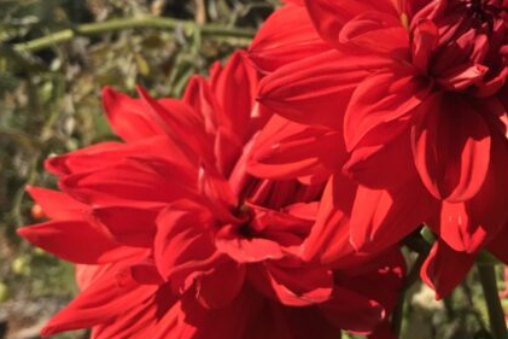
I want to know how far the red petal at <313, 88> is from the camera. [metres] Leave out the unit. Answer: 0.452
I want to know how far the red dahlia flower at <459, 68> is from the camera. [metres] Leave out the unit. Answer: 0.469
I want to know how far the green stem at <133, 25> is from the camera. [metres] Leave out the unit. Answer: 0.994
I want to know how far the spot at <76, 47> is from the camera. [metres] Leave out the unit. Answer: 1.043
